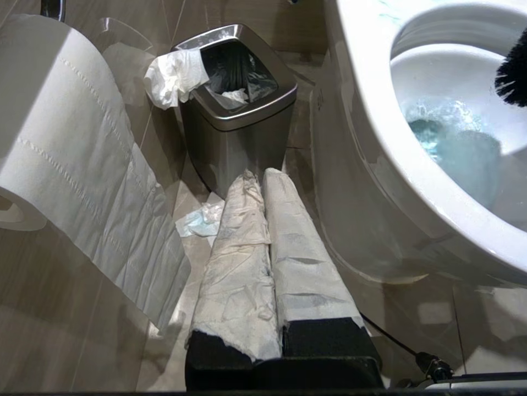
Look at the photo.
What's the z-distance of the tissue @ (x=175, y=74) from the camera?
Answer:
approx. 63.7 cm
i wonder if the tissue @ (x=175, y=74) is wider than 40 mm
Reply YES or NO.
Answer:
YES
